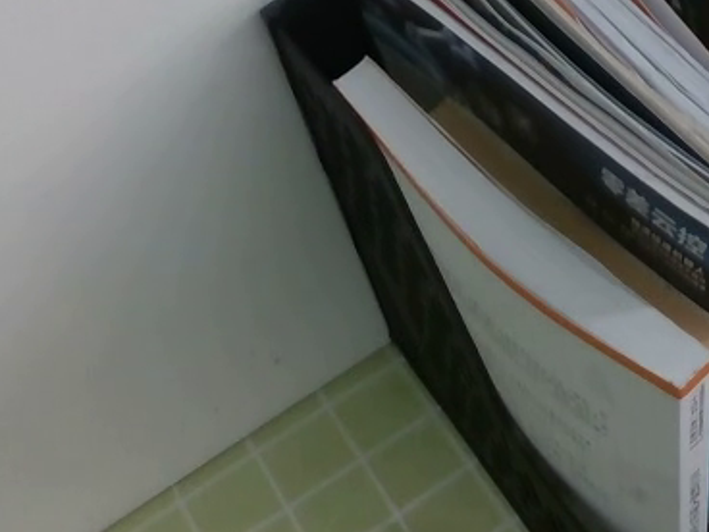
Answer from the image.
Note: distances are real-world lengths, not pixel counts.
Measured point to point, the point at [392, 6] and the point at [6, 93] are 6 in apart.
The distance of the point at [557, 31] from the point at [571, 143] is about 2 in.
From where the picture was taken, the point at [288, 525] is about 27 in away.
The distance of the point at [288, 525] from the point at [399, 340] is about 5 in.
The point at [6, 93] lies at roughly 19 in from the camera.
